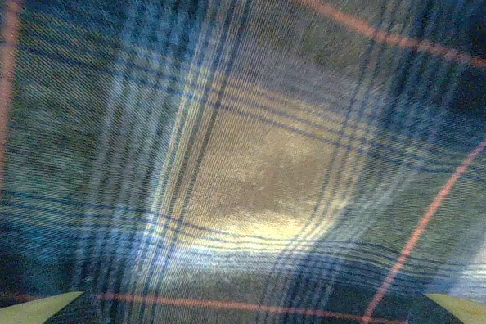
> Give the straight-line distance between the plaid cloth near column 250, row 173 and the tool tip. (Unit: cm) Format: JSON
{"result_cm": 4}
